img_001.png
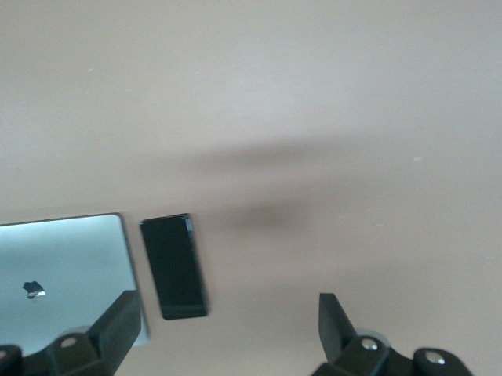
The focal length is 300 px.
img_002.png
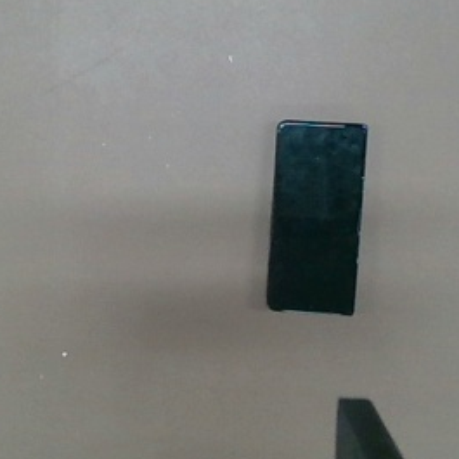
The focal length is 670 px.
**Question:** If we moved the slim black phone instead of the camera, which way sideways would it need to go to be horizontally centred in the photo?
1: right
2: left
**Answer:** 2

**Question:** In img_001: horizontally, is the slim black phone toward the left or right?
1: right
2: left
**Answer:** 2

